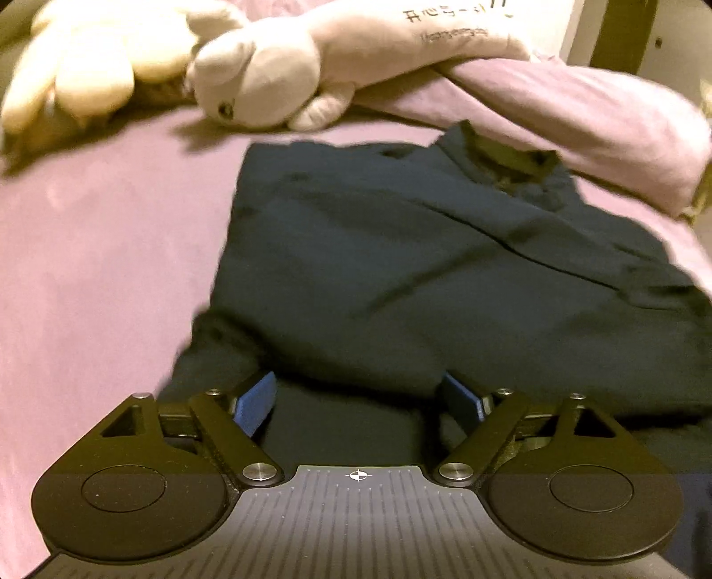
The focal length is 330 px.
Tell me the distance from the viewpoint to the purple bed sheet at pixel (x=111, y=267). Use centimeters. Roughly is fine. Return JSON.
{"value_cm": 23}
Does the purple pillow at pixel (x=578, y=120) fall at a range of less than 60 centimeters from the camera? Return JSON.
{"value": true}
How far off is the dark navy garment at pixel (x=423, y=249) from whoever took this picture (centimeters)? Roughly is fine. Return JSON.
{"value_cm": 20}
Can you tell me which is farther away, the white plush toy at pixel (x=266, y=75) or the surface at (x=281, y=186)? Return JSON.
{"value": "white plush toy at pixel (x=266, y=75)"}
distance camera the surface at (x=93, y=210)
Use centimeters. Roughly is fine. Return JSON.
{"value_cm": 27}
